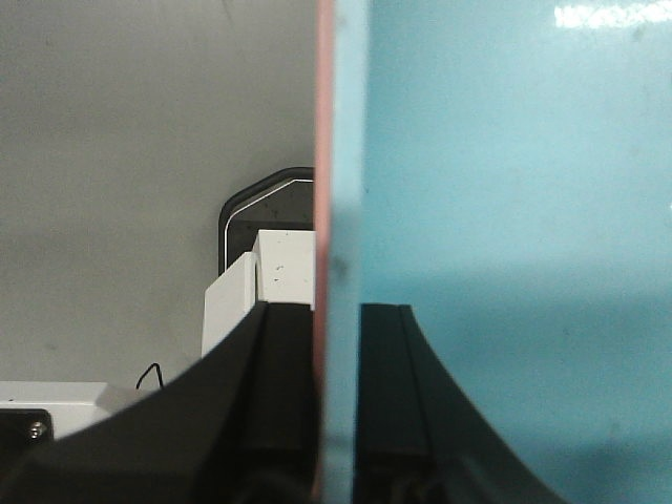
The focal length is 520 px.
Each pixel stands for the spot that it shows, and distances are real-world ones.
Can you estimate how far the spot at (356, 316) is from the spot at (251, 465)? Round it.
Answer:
Approximately 3 cm
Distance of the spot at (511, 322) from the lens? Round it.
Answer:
Approximately 17 cm
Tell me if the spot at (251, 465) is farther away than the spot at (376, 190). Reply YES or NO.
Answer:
NO
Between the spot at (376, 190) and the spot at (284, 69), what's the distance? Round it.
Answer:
Approximately 109 cm
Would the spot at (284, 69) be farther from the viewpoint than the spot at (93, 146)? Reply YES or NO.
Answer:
YES
